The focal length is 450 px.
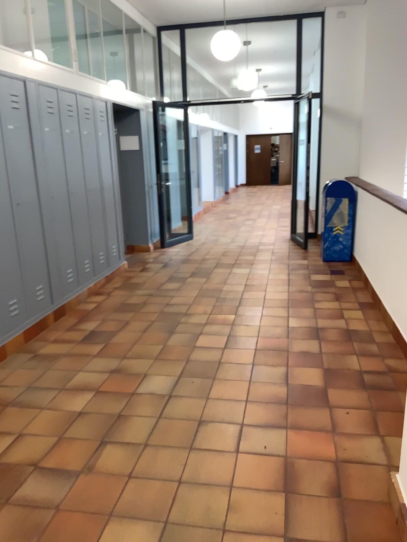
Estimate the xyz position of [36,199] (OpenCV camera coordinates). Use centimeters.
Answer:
(-144, -57, 394)

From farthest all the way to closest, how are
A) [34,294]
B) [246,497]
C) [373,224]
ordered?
[373,224] > [34,294] > [246,497]

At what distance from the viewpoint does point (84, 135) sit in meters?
4.80

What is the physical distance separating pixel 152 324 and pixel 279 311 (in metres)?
1.22

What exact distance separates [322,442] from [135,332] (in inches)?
79.4

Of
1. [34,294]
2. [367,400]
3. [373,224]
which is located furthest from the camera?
[373,224]

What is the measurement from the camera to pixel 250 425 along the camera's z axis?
257cm

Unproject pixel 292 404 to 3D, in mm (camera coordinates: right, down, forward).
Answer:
(548, 850, 2770)

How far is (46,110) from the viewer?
4.08 meters

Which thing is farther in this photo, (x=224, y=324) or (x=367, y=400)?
(x=224, y=324)

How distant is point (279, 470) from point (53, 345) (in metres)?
2.25

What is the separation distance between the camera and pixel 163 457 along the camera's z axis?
232 cm

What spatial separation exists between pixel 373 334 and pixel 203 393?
1.65 metres

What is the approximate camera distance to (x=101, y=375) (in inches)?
126

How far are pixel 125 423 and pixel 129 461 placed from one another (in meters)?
0.35

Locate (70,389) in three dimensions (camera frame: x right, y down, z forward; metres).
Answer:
(-0.88, 0.83, 3.02)

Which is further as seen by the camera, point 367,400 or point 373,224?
point 373,224

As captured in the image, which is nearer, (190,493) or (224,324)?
(190,493)

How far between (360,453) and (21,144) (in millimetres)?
3320

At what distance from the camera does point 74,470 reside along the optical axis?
2.24 metres

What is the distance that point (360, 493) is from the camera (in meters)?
2.04

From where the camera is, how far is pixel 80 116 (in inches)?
186

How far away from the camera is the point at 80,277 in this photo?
489 centimetres
